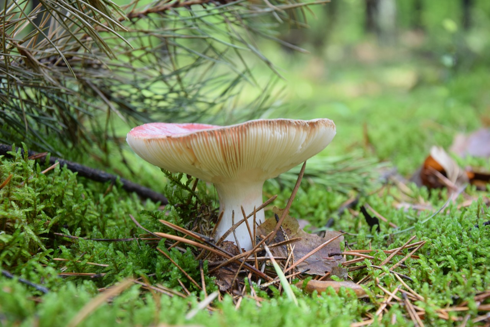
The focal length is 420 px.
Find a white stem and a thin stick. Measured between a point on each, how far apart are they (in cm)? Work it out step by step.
White stem: at (235, 204), depth: about 17.8 cm
Thin stick: at (288, 202), depth: about 17.4 cm
Gap across the image: about 2.2 cm
Depth gap = 17.8 - 17.4 = 0.4 cm
Distance = sqrt(gap across the image^2 + depth gap^2) = sqrt(2.2^2 + 0.4^2) = 2.2 cm
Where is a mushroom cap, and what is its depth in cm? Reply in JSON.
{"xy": [232, 146], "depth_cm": 14.8}
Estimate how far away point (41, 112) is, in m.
0.191
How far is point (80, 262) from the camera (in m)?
0.153
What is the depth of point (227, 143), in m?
0.147
